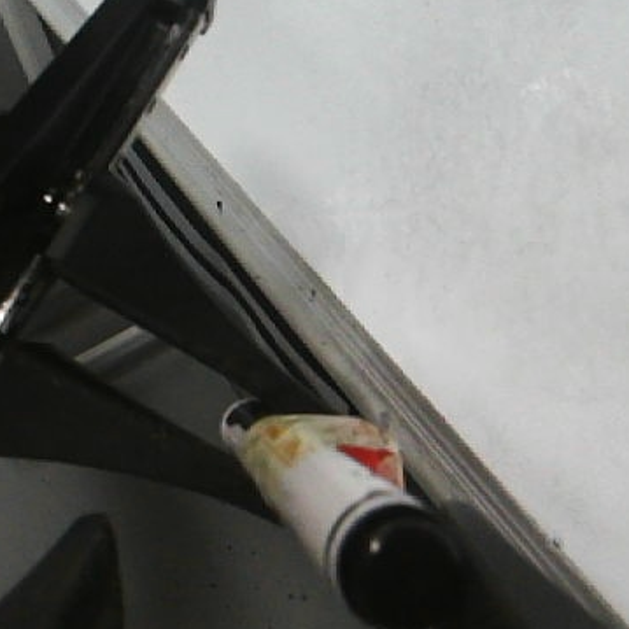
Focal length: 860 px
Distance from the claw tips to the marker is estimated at 1.7 cm.
